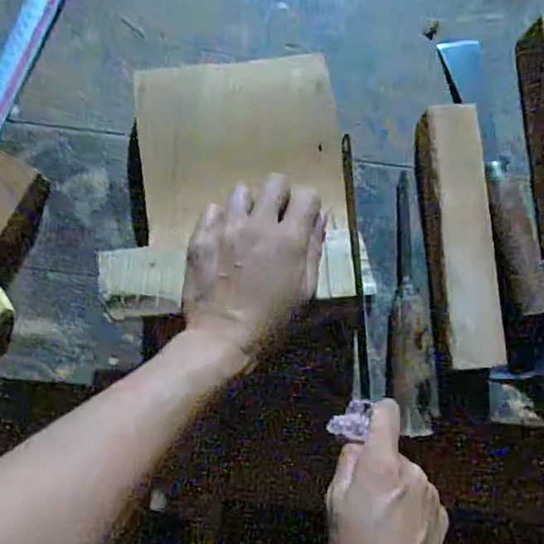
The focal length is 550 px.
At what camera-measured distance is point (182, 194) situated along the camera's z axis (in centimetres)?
44.1

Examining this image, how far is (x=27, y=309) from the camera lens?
45.4 cm

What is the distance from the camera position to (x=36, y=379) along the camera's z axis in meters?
0.451

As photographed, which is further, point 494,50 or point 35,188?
point 494,50

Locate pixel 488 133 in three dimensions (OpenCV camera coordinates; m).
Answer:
(0.195, -0.125, 0.501)

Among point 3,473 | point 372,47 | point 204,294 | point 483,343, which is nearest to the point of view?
point 3,473

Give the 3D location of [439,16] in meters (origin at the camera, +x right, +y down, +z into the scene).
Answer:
(0.156, -0.239, 0.517)

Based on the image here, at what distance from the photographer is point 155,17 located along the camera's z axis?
50.2 cm

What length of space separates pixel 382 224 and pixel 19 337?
318 millimetres

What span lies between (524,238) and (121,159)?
347mm

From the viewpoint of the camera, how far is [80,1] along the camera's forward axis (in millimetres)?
495

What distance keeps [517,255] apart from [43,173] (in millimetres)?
401

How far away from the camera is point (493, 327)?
438mm

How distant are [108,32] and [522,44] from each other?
1.233 feet

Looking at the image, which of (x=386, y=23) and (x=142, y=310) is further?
(x=386, y=23)

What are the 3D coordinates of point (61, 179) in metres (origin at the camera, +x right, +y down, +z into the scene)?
(-0.179, -0.079, 0.472)

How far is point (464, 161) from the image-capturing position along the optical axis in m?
0.457

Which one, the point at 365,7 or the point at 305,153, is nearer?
the point at 305,153

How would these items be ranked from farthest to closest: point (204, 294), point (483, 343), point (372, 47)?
point (372, 47), point (483, 343), point (204, 294)

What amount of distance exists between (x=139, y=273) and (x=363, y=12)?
12.92 inches

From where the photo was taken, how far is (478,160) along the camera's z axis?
458mm

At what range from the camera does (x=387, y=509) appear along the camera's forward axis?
1.111 ft

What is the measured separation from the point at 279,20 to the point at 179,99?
0.468ft
